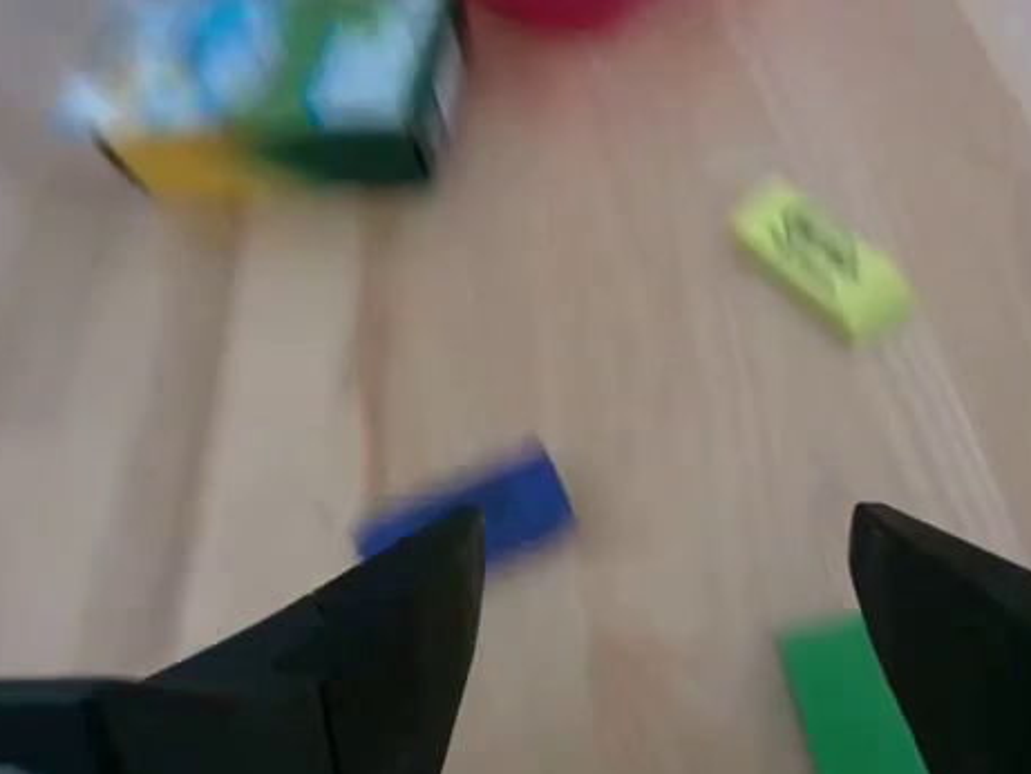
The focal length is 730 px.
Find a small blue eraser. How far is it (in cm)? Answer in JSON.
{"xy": [515, 491], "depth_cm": 16.4}
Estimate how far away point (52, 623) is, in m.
0.170
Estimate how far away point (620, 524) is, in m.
0.164
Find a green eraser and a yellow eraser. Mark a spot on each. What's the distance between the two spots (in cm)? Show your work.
Green eraser: at (873, 772), depth ≈ 13.2 cm
Yellow eraser: at (839, 271), depth ≈ 18.1 cm
Gap in the image plane ≈ 10.1 cm
Depth gap = 18.1 - 13.2 = 4.9 cm
Distance = √(gap in the image plane² + depth gap²) = √(10.1² + 4.9²) = 11.2 cm
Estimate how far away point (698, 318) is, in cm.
18.8
